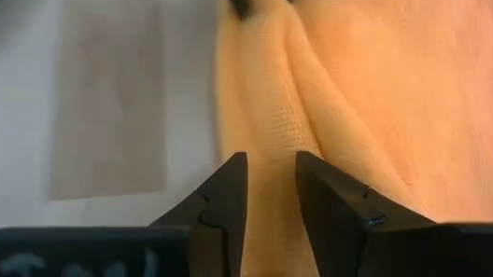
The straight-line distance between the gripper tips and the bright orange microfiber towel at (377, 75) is 3.1 in.
